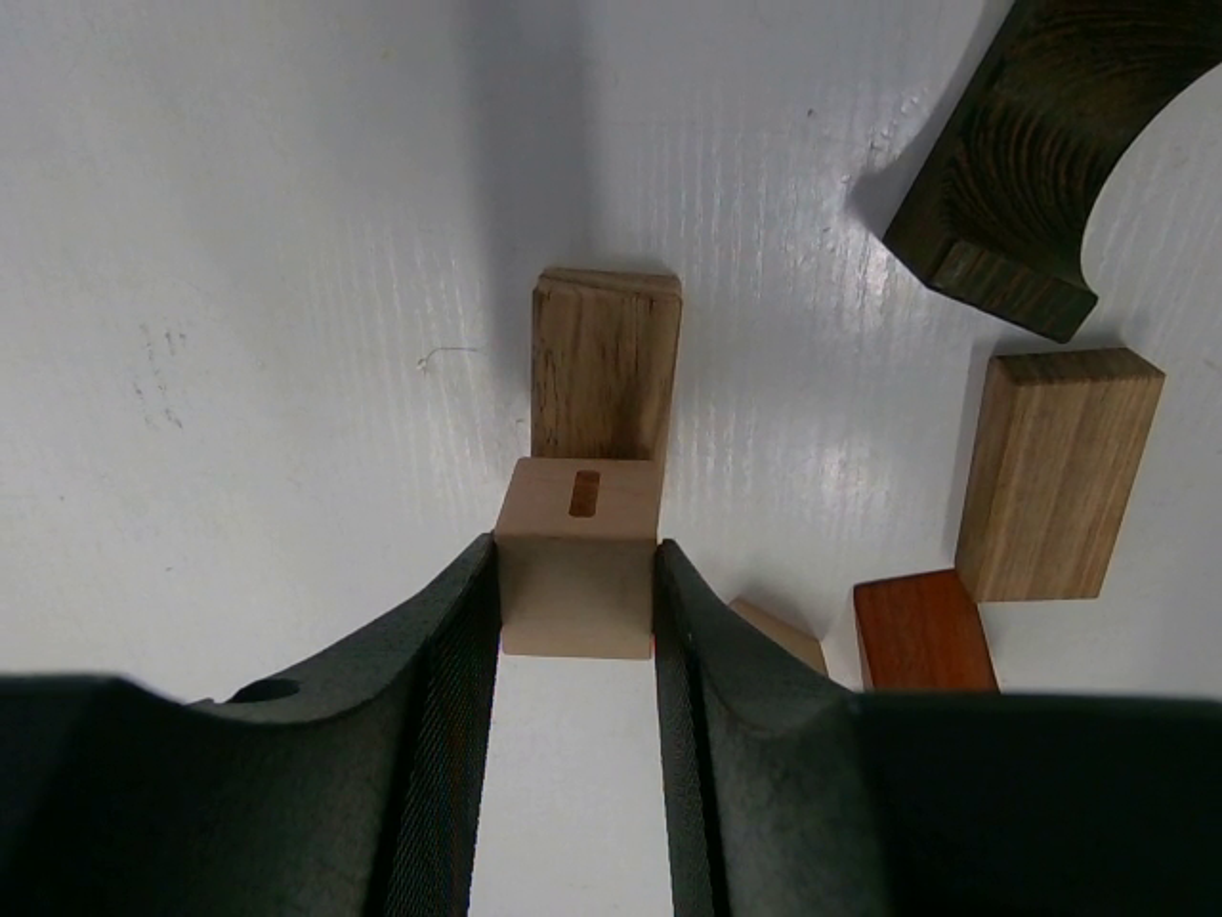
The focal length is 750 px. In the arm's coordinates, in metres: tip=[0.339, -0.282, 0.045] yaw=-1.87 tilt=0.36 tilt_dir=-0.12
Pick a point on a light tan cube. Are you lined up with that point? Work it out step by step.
Light tan cube: pixel (579, 554)
Going straight down, the gripper lands at: (578, 552)
Offset right in the picture ~ 0.002 m
Offset up in the picture ~ 0.009 m
Picture right, in the arm's axes = (cos(yaw), sin(yaw)) = (cos(-1.87), sin(-1.87)) = (-0.295, -0.956)
Picture up, in the arm's axes = (-sin(yaw), cos(yaw)) = (0.956, -0.295)
Move = offset right * picture right + offset up * picture up = 0.002 * (-0.295, -0.956) + 0.009 * (0.956, -0.295) = (0.008, -0.005) m
New position = tip + move = (0.339, -0.282) + (0.008, -0.005) = (0.347, -0.287) m
Distance to move = sqrt(0.008**2 + (-0.005)**2) = 0.009 m
Lined up (within 0.02 m)? 0.009 < 0.02, so yes
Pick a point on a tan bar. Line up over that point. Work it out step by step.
Tan bar: pixel (606, 363)
Going straight down, the gripper lands at: (578, 552)
Offset right in the picture ~ 0.004 m
Offset up in the picture ~ 0.032 m
Picture right, in the arm's axes = (cos(yaw), sin(yaw)) = (cos(-1.87), sin(-1.87)) = (-0.295, -0.956)
Picture up, in the arm's axes = (-sin(yaw), cos(yaw)) = (0.956, -0.295)
Move = offset right * picture right + offset up * picture up = 0.004 * (-0.295, -0.956) + 0.032 * (0.956, -0.295) = (0.029, -0.013) m
New position = tip + move = (0.339, -0.282) + (0.029, -0.013) = (0.368, -0.295) m
Distance to move = sqrt(0.029**2 + (-0.013)**2) = 0.032 m
Lined up before moving (within 0.02 m)? 0.032 >= 0.02, so no
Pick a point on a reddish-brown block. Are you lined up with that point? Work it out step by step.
Reddish-brown block: pixel (925, 631)
Going straight down, the gripper lands at: (578, 552)
Offset right in the picture ~ 0.086 m
Offset up in the picture ~ -0.044 m
Picture right, in the arm's axes = (cos(yaw), sin(yaw)) = (cos(-1.87), sin(-1.87)) = (-0.295, -0.956)
Picture up, in the arm's axes = (-sin(yaw), cos(yaw)) = (0.956, -0.295)
Move = offset right * picture right + offset up * picture up = 0.086 * (-0.295, -0.956) + (-0.044) * (0.956, -0.295) = (-0.067, -0.069) m
New position = tip + move = (0.339, -0.282) + (-0.067, -0.069) = (0.272, -0.351) m
Distance to move = sqrt((-0.067)**2 + (-0.069)**2) = 0.096 m
Lined up (within 0.02 m)? 0.096 >= 0.02, so no
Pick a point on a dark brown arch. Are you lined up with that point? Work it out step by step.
Dark brown arch: pixel (1041, 153)
Going straight down, the gripper lands at: (578, 552)
Offset right in the picture ~ 0.079 m
Offset up in the picture ~ 0.073 m
Picture right, in the arm's axes = (cos(yaw), sin(yaw)) = (cos(-1.87), sin(-1.87)) = (-0.295, -0.956)
Picture up, in the arm's axes = (-sin(yaw), cos(yaw)) = (0.956, -0.295)
Move = offset right * picture right + offset up * picture up = 0.079 * (-0.295, -0.956) + 0.073 * (0.956, -0.295) = (0.046, -0.097) m
New position = tip + move = (0.339, -0.282) + (0.046, -0.097) = (0.385, -0.379) m
Distance to move = sqrt(0.046**2 + (-0.097)**2) = 0.107 m
Lined up (within 0.02 m)? 0.107 >= 0.02, so no
